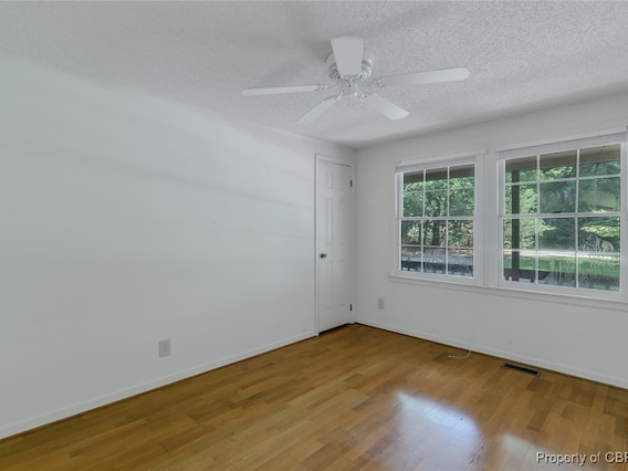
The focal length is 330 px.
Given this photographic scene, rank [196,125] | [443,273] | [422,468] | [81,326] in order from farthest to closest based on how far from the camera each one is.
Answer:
[443,273] → [196,125] → [81,326] → [422,468]

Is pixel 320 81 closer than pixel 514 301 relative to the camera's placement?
Yes

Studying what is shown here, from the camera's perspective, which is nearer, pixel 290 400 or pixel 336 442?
pixel 336 442

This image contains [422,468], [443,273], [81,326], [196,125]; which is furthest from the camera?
[443,273]

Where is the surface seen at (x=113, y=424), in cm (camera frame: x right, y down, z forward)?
(-139, 130, 220)

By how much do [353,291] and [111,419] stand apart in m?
3.18

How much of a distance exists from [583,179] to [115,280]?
13.4 ft

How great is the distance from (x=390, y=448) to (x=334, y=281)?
2.50m

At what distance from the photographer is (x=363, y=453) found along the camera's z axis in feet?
6.41

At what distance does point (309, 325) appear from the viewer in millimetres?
4051

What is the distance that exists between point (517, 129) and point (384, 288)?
7.63ft

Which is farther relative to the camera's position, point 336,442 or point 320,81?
point 320,81

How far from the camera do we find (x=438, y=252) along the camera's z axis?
399 centimetres

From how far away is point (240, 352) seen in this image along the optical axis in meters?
3.32

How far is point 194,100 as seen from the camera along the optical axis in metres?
2.79

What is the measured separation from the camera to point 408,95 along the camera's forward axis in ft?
9.05

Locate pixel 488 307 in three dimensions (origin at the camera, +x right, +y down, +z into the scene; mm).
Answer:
(1838, 768, 3535)

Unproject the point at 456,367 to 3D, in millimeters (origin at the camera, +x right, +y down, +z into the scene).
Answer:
(1361, 1273, 3200)

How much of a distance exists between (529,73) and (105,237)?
3357mm

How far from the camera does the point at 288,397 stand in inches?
102

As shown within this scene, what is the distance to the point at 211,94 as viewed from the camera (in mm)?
2680

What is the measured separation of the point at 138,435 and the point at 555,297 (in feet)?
11.9

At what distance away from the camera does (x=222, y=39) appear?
1900 mm
